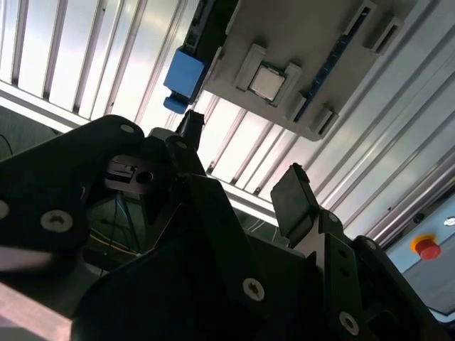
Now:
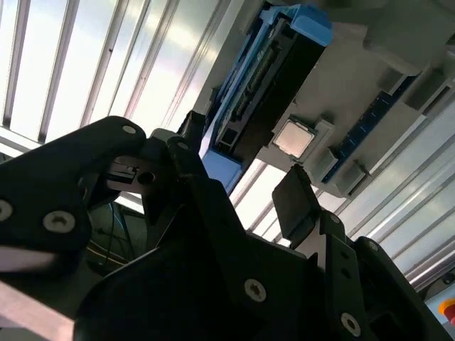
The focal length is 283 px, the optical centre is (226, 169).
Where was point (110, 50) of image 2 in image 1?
[103, 10]
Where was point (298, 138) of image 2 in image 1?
[271, 82]
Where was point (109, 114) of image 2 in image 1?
[104, 69]
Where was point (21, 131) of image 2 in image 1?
[28, 89]
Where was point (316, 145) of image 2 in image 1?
[287, 88]
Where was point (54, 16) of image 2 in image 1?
out of view
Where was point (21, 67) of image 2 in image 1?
[26, 28]
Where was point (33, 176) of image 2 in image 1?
on the gripper
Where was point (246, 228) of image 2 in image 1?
[232, 176]
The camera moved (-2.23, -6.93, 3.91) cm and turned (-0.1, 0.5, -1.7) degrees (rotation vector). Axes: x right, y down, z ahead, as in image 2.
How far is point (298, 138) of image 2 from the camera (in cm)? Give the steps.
Match in image 1: (271, 82)
Lens distortion: small
Without the rotation = (271, 82) rotated by (0.1, -0.5, 1.7) degrees = (271, 83)
Parallax in y = 83 − 138 = -55 px
Pixels from centre = 83 − 169 = -86 px
Depth = (focal length × move down − pixels from centre × move ahead) ÷ parallax = (283 × (-6.93) − (-86) × 3.91) ÷ (-55) = (-1961.19 − (-336.26)) ÷ (-55) = -1624.93 ÷ (-55) = 29.5 cm
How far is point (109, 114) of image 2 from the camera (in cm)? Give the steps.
Match in image 1: (104, 69)
Lens distortion: small
Without the rotation = (104, 69) rotated by (0.1, -0.5, 1.7) degrees = (104, 64)
Parallax in y = 64 − 114 = -50 px
Pixels from centre = 64 − 169 = -105 px
Depth = (focal length × move down − pixels from centre × move ahead) ÷ parallax = (283 × (-6.93) − (-105) × 3.91) ÷ (-50) = (-1961.19 − (-410.55)) ÷ (-50) = -1550.64 ÷ (-50) = 31.0 cm
